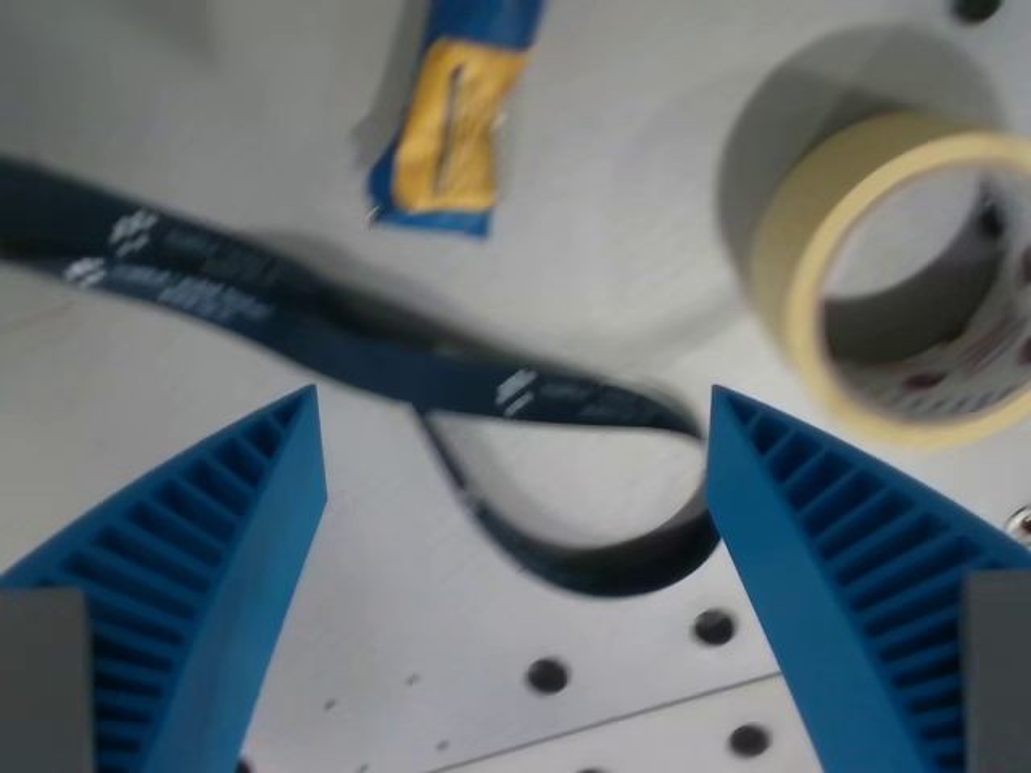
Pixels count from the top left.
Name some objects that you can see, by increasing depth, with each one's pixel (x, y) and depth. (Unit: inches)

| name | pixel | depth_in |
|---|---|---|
| blue and yellow packet | [438, 173] | 11.6 |
| masking tape roll | [975, 384] | 12.6 |
| black lanyard strap | [86, 237] | 12.6 |

